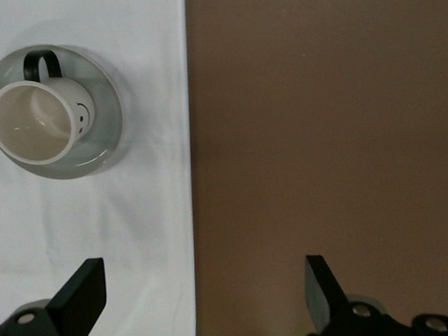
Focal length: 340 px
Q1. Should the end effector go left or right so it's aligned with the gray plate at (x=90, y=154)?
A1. It's left for the gray plate at (x=90, y=154).

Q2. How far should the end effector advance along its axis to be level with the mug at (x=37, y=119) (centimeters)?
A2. Around 30.1 cm forward.

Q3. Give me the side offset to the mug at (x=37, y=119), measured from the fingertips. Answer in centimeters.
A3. Approximately 24.3 cm left.

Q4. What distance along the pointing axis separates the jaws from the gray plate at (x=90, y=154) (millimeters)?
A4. I'd say 315 mm.

